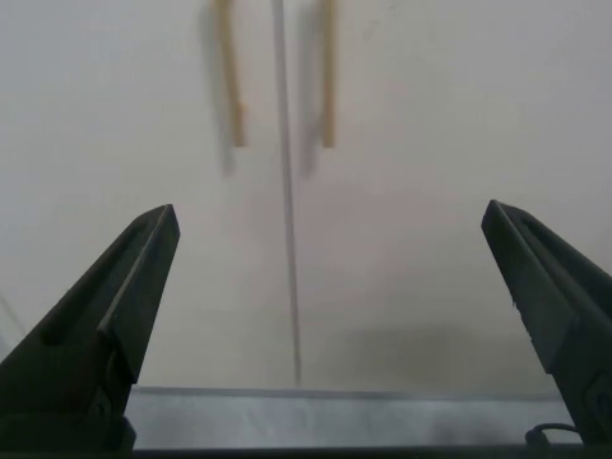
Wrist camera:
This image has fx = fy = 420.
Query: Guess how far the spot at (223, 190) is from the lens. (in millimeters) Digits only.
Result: 419
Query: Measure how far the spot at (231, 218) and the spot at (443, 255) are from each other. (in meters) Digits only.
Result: 0.24
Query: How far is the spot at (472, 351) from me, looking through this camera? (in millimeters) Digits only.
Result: 602
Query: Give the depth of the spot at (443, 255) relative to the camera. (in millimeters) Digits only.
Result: 481
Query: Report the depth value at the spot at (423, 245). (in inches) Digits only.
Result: 19
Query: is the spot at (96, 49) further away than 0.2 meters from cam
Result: yep
